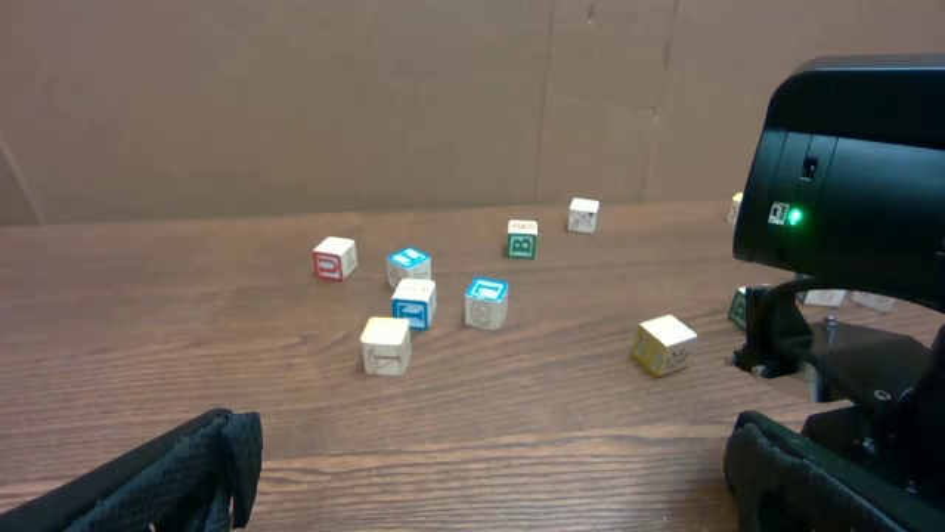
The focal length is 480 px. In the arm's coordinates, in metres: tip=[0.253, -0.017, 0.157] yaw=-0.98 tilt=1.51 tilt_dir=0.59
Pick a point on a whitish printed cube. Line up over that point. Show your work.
Whitish printed cube: pixel (665, 342)
Going straight down, the gripper lands: below the picture
Error right in the picture ≈ 0.141 m
Error up in the picture ≈ 0.204 m
Picture right, in the arm's axes = (cos(yaw), sin(yaw)) = (cos(-0.98), sin(-0.98)) = (0.557, -0.830)
Picture up, in the arm's axes = (-sin(yaw), cos(yaw)) = (0.830, 0.557)
Move = error right × picture right + error up × picture up = 0.141 × (0.557, -0.830) + 0.204 × (0.830, 0.557) = (0.248, -0.003) m
Goal = tip + move = (0.253, -0.017) + (0.248, -0.003) = (0.501, -0.020) m
Length of the move = √(0.248² + (-0.003)²) = 0.248 m
Lined up already (within 0.02 m)? 0.248 ≥ 0.02, so no
